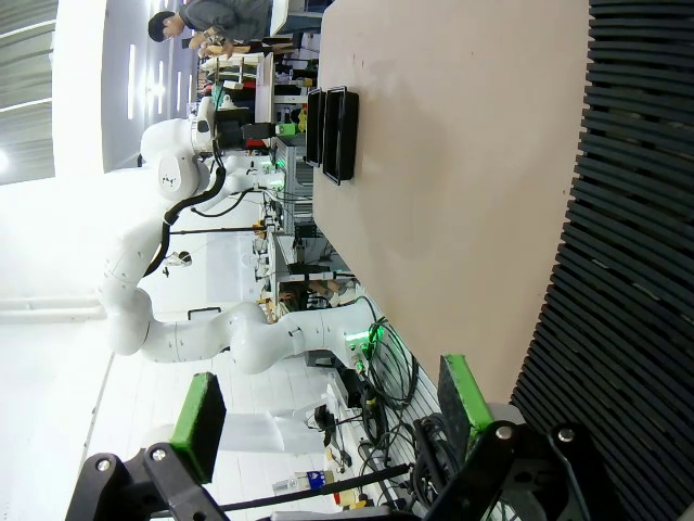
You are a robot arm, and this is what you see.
1. Compute the depth of point column 369, row 340 in camera coordinates.
Depth: 40.4 inches.
2. Figure out whether point column 418, row 208 or point column 487, row 385 is nearer the camera.
Should be point column 487, row 385.
3. In this picture, how far from the camera is point column 609, row 346?
About 8.2 inches from the camera.
4. How far does point column 365, row 392 sit from point column 609, row 346?
About 35.3 inches.
